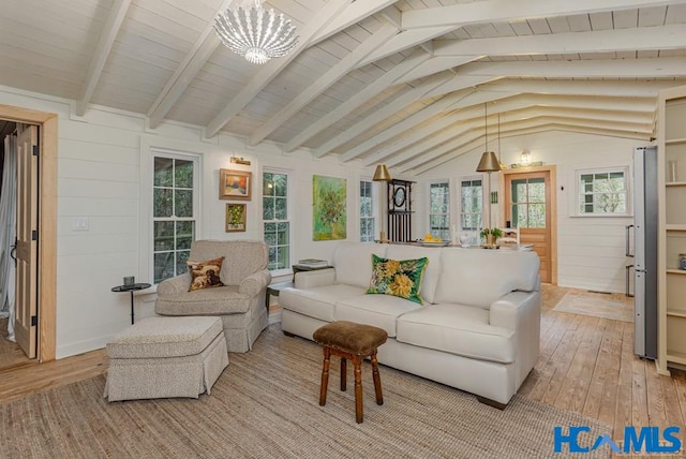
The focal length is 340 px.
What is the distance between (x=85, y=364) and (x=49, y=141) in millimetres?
1980

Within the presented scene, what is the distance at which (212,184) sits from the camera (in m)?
4.20

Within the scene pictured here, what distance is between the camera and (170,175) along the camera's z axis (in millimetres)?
3918

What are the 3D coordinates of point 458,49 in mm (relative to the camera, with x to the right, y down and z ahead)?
(1086, -1693, 3213)

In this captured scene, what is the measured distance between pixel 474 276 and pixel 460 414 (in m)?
1.13

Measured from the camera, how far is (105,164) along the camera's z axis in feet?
10.9

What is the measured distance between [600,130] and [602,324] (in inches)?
131

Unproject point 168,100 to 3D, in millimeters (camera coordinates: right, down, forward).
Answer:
(-1663, -1233, 3254)

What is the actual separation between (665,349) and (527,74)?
2.69 metres

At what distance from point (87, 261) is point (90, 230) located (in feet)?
0.97

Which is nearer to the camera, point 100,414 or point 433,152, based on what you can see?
point 100,414

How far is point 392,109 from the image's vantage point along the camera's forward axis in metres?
4.47

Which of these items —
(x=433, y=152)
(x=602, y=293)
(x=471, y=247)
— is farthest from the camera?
(x=433, y=152)

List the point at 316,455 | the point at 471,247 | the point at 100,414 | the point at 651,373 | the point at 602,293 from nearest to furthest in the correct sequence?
the point at 316,455 → the point at 100,414 → the point at 651,373 → the point at 471,247 → the point at 602,293

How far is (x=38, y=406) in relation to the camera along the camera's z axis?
7.39 feet

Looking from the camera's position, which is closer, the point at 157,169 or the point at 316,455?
the point at 316,455

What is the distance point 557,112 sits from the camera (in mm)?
5113

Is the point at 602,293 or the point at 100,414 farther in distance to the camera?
the point at 602,293

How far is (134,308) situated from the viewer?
11.6ft

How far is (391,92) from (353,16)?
6.27 ft

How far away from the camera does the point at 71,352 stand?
3.14 metres

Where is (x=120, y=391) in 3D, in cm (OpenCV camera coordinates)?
(-150, 109, 229)

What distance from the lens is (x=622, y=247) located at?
550cm
